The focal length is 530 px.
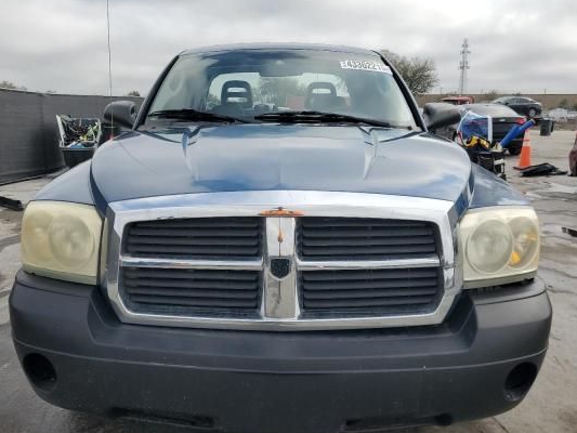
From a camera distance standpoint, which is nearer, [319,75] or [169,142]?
[169,142]

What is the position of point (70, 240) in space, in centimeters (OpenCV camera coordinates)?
(-79, 9, 191)

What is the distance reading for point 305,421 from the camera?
5.73 ft

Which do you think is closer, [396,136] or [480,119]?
[396,136]

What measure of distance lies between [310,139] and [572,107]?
82.2 metres

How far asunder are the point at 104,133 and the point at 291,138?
11.9 m

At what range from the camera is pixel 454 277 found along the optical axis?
1875 millimetres

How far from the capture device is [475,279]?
1918 mm

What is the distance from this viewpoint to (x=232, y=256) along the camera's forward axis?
71.4 inches

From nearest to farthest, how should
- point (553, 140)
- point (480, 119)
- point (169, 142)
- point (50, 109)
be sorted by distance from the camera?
point (169, 142)
point (480, 119)
point (50, 109)
point (553, 140)

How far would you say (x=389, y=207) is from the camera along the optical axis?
1798 mm

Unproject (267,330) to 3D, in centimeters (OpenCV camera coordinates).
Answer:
(-7, 39, 180)

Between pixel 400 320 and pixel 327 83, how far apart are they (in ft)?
5.85

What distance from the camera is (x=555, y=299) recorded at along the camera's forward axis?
429 cm

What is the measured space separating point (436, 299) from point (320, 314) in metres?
0.41

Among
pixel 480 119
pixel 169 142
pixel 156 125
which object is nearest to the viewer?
pixel 169 142

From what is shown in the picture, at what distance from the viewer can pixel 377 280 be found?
1865 millimetres

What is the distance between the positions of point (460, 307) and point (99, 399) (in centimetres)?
129

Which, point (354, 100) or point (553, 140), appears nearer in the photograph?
point (354, 100)

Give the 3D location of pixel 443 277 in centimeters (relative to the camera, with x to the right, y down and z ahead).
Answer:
(54, 21, 186)

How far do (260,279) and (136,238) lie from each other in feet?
1.48

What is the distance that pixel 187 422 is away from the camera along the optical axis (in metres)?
1.81

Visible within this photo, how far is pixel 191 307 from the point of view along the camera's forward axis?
185cm
